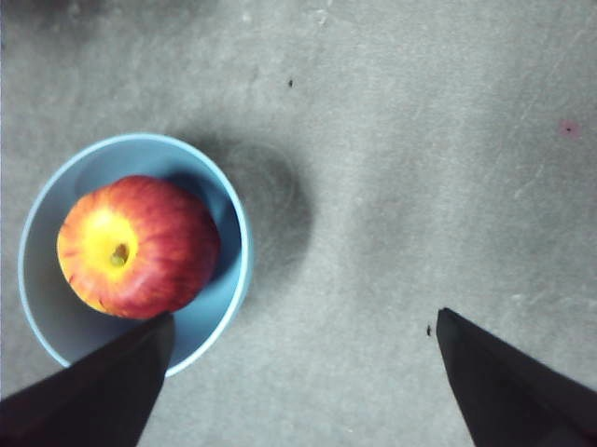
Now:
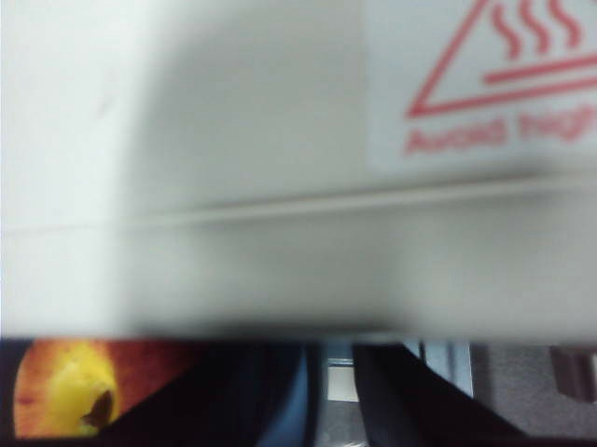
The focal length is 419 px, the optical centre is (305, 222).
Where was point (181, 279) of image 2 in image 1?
out of view
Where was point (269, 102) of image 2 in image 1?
out of view
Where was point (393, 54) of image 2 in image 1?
out of view
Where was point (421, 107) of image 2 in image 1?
out of view
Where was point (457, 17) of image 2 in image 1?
out of view
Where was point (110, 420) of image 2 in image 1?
on the gripper
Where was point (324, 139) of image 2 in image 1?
out of view
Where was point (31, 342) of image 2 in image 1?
out of view
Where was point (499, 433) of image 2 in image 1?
on the gripper
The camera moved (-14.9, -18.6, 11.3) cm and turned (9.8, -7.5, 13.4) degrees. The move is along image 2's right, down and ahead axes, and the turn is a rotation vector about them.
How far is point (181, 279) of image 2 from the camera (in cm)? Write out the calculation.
Match in image 1: out of view, so can't triangulate
Estimated depth ≈ 10.2 cm
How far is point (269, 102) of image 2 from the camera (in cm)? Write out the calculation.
Match in image 1: out of view, so can't triangulate
Estimated depth ≈ 9.7 cm
